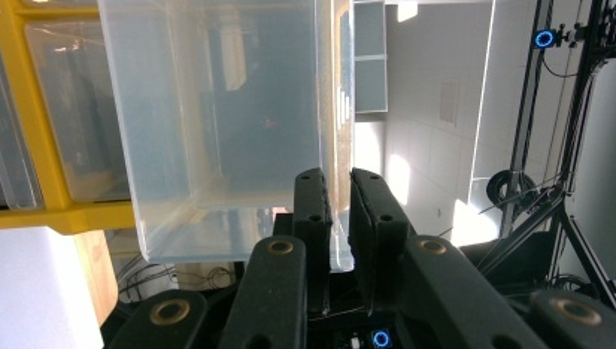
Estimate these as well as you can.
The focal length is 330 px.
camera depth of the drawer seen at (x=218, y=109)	19.0 cm.
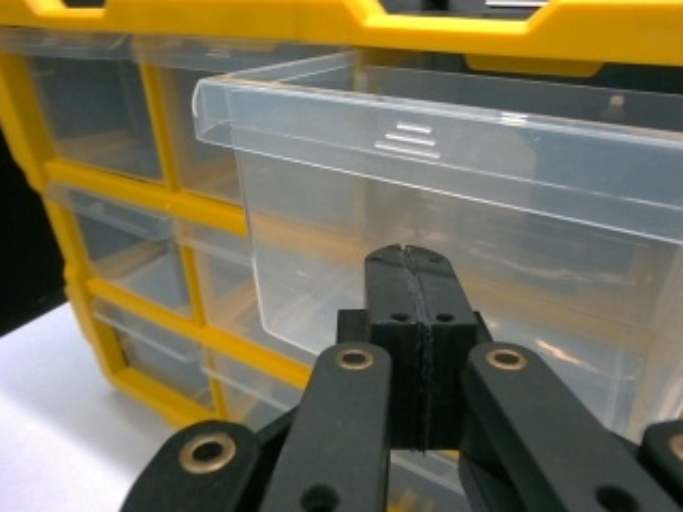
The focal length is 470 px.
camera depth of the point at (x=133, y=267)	32.7 cm.
